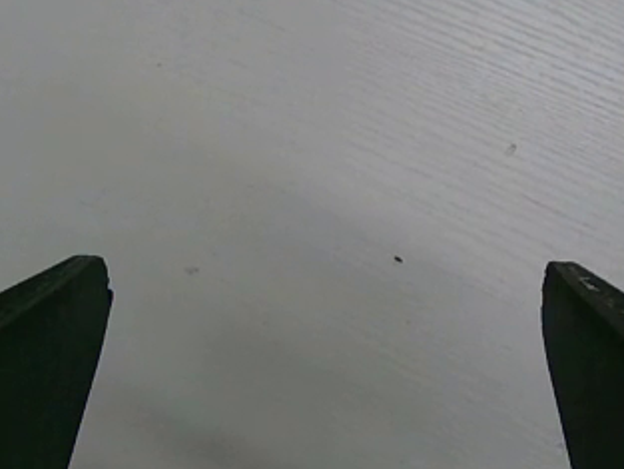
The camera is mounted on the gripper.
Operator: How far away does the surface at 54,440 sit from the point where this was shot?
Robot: It's roughly 131 millimeters from the lens.
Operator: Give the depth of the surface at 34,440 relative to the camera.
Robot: Looks like 122 millimeters.
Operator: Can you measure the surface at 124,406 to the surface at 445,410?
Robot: I'd say 135 millimeters.
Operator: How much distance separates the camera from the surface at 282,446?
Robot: I'd say 332 millimeters.
